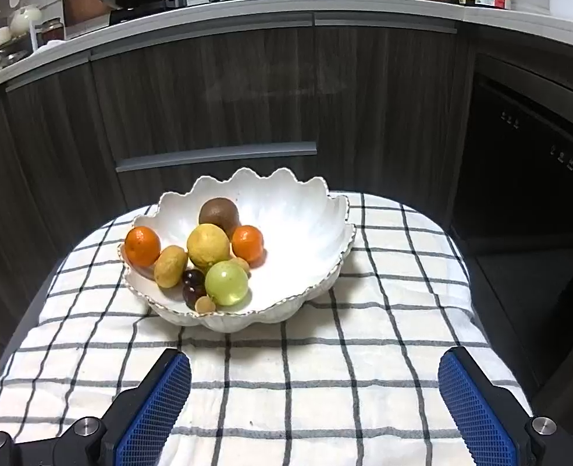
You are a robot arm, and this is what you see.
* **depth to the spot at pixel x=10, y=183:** 90.9 cm
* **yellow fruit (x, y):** x=207, y=246
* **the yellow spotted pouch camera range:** Not in view
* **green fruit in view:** YES
